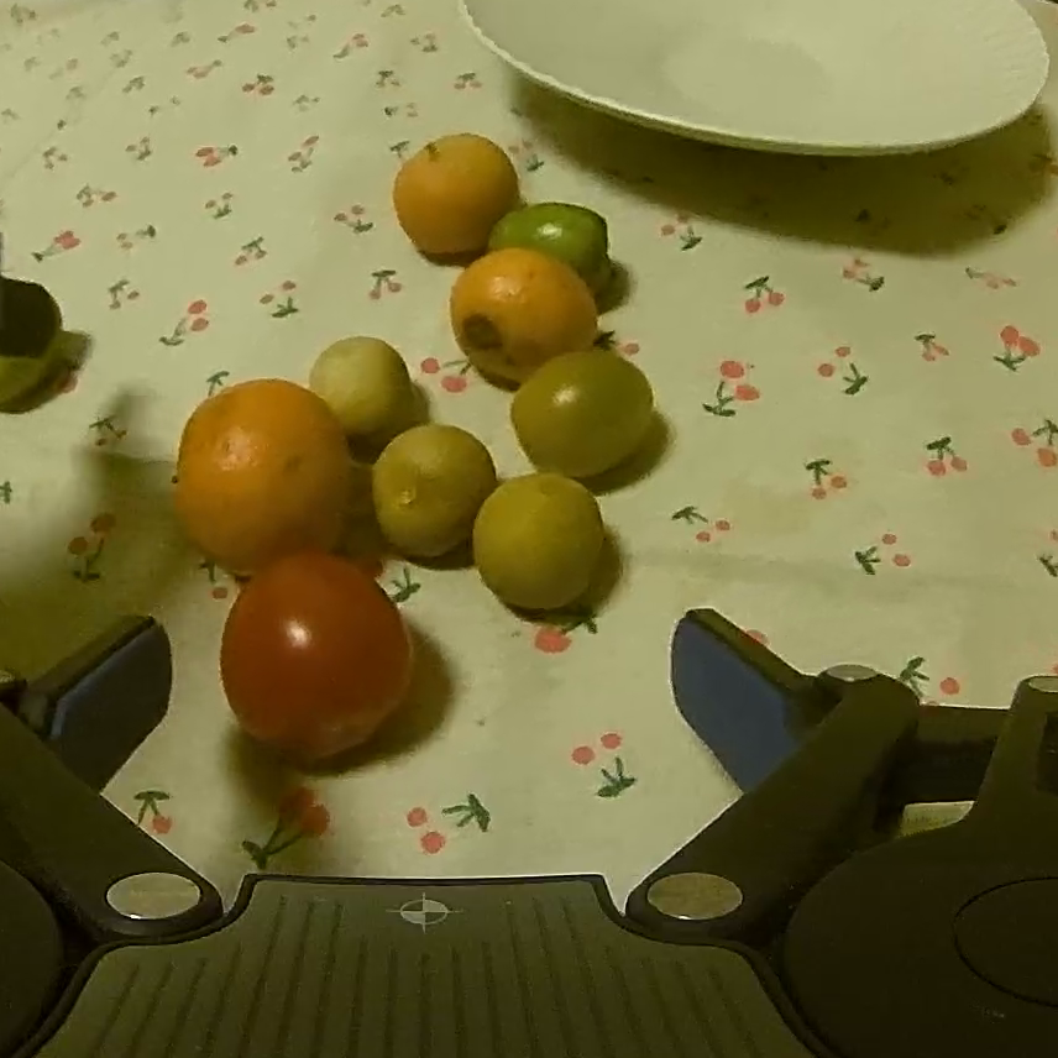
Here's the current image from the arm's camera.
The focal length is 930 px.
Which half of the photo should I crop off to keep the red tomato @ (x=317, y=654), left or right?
right
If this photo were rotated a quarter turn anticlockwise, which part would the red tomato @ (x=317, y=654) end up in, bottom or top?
bottom
